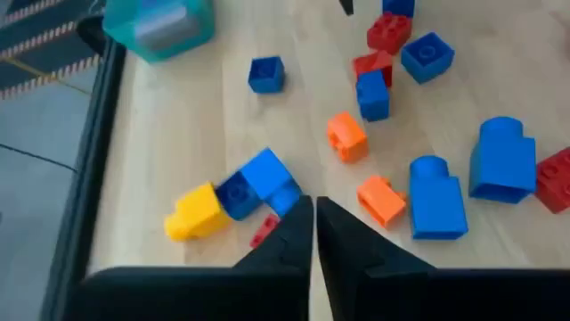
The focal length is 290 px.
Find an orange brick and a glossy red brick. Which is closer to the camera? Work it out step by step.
Orange brick: pixel (345, 133), depth ≈ 23.7 cm
Glossy red brick: pixel (553, 168), depth ≈ 19.2 cm
Compare the depths: 19.2 < 23.7
Closer to the camera: glossy red brick
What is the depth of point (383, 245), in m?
0.068
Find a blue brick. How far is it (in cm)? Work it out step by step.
Position in the image: (428, 53)
Opposite edges: (418, 39), (438, 75)
Apparent size = √((438 - 418)² + (75 - 39)²) = 41 px
Real size ≈ 3.8 cm
Distance = focal length × real size / apparent size = 290 × 3.8 / 41 = 26.9 cm
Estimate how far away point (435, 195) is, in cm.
19.5
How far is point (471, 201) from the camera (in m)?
0.216
